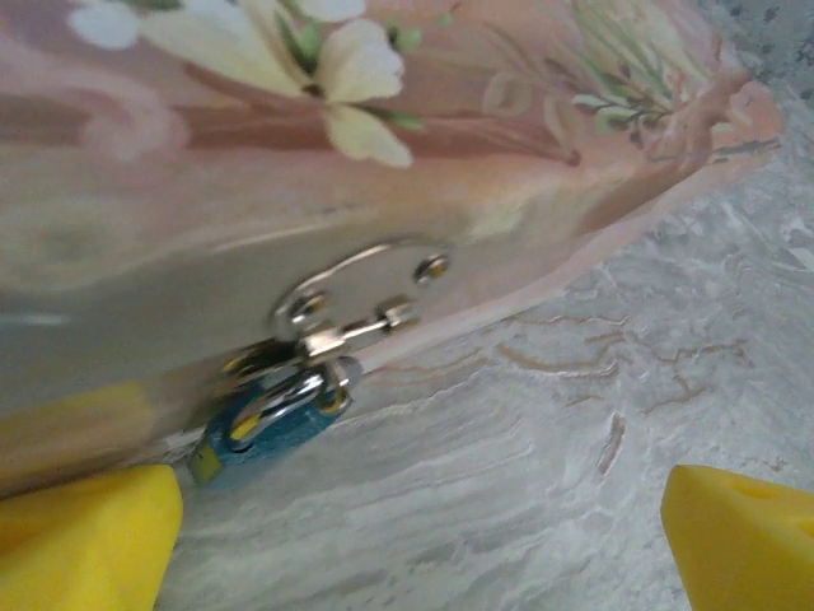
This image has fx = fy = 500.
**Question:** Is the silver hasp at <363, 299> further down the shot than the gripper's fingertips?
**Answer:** Nope.

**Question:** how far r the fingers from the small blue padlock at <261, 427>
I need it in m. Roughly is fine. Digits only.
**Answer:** 0.03

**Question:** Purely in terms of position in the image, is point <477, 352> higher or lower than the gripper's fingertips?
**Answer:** Higher.

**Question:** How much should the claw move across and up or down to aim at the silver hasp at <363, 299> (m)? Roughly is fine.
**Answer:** 0.01 left / 0.05 up

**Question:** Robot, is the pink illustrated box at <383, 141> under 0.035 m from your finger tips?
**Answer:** Nope.

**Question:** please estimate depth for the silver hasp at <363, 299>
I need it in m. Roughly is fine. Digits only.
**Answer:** 0.06

